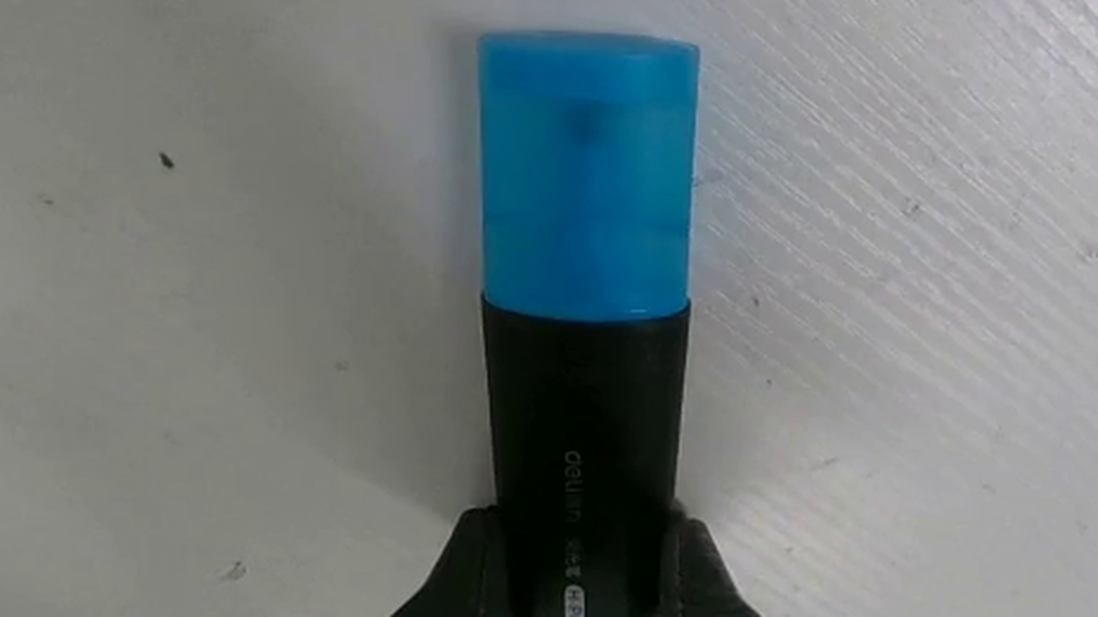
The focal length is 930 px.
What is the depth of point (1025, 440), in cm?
14.3
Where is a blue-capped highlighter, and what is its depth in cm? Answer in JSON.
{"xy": [585, 112], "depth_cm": 10.5}
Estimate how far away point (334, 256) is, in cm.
12.9
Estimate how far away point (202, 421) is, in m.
0.141
